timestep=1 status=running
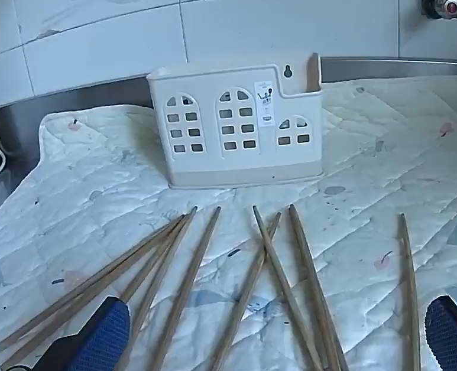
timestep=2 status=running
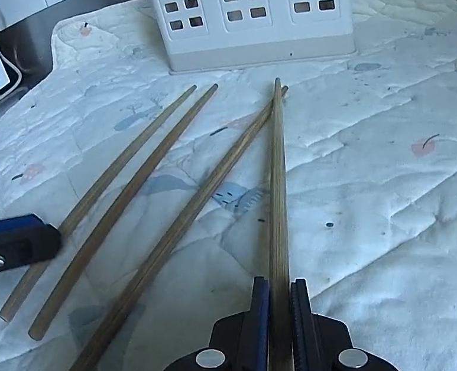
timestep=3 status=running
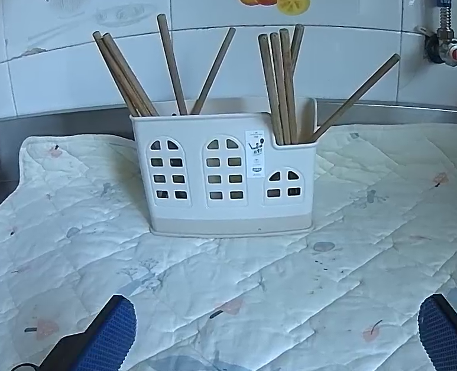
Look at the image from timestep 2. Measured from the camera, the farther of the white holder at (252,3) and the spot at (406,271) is the white holder at (252,3).
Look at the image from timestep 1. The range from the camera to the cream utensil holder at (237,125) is forty centimetres.
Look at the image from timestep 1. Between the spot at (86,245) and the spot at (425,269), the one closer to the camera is the spot at (425,269).
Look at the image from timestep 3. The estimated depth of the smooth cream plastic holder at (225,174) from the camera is thirty-eight centimetres.
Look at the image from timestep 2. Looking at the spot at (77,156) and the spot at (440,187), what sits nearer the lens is the spot at (440,187).
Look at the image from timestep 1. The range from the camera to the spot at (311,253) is thirty-two centimetres.
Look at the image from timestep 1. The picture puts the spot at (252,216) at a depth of thirty-eight centimetres.
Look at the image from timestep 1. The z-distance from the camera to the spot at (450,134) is forty-eight centimetres.
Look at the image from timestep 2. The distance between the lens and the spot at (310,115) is twenty-four centimetres.
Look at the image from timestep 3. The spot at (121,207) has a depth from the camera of forty-nine centimetres.
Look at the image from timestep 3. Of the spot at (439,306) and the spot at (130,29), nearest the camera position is the spot at (439,306).
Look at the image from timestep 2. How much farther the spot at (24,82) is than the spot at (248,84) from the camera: thirty-four centimetres.
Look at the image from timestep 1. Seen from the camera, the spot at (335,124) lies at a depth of fifty-three centimetres.
